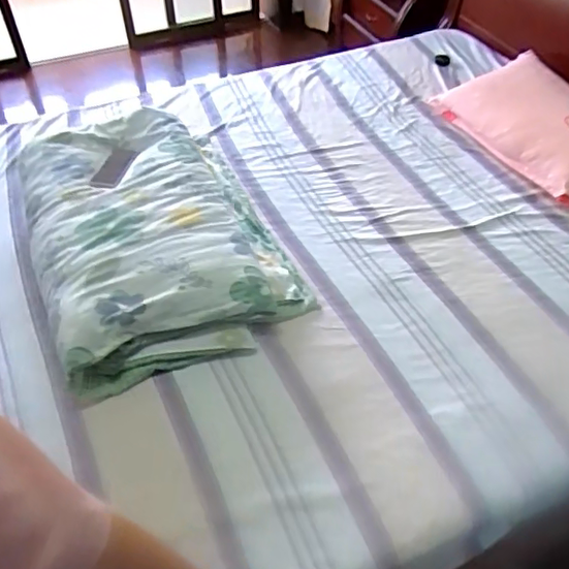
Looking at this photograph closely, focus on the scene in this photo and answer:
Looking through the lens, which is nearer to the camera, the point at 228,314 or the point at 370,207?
the point at 228,314

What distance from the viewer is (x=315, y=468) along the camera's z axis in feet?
3.736

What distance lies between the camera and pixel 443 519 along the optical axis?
104.9 centimetres

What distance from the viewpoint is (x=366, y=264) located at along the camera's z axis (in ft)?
4.986

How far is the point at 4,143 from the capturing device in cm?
198.3

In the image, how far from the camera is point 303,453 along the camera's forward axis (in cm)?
116.3

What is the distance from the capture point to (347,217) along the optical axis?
5.356 feet

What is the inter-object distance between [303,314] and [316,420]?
28.1 centimetres

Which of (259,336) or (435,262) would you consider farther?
(435,262)

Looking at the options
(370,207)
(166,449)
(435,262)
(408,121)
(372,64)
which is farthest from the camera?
(372,64)

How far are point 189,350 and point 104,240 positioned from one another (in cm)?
32.4

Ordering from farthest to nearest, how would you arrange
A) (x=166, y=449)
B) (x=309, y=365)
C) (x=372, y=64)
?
(x=372, y=64) → (x=309, y=365) → (x=166, y=449)

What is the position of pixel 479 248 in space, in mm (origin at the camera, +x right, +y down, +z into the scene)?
(503, -93, 1530)

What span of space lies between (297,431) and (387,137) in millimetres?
1059

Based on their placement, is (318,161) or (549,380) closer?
(549,380)

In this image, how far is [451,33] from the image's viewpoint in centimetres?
227.4

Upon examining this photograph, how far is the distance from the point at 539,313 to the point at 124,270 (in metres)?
0.991

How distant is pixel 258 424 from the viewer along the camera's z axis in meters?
1.214

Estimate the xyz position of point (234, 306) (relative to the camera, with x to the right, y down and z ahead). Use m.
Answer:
(-0.108, 0.047, 1.305)

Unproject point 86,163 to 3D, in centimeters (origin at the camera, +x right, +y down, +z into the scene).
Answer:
(-51.9, -31.6, 157.9)

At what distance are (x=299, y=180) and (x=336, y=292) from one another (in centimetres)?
45.2

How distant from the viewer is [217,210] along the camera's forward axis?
1.441 meters

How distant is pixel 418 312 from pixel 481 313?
14.5cm
